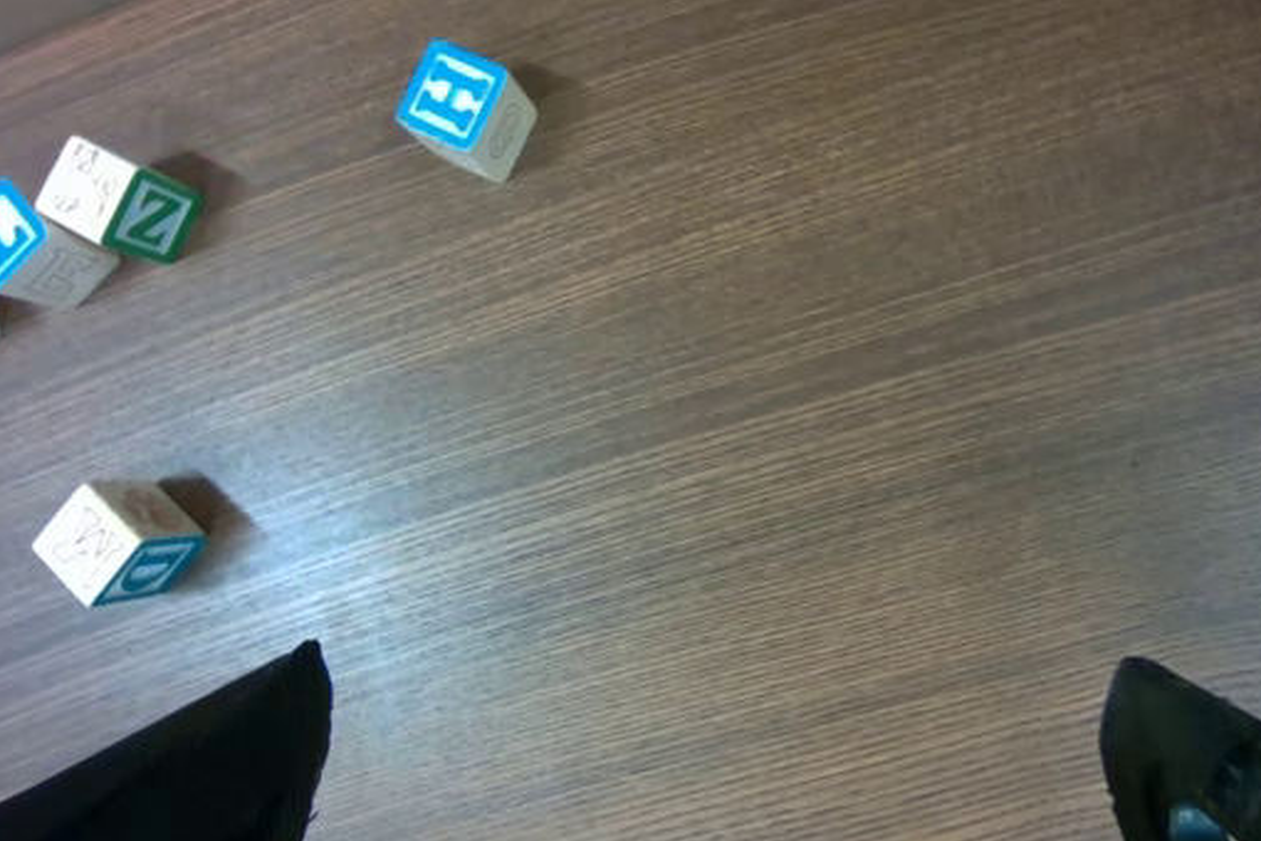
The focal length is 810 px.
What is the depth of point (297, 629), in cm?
27.9
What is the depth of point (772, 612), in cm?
26.1
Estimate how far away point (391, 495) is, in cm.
28.0
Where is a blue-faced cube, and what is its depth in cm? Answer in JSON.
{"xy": [461, 107], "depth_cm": 26.0}
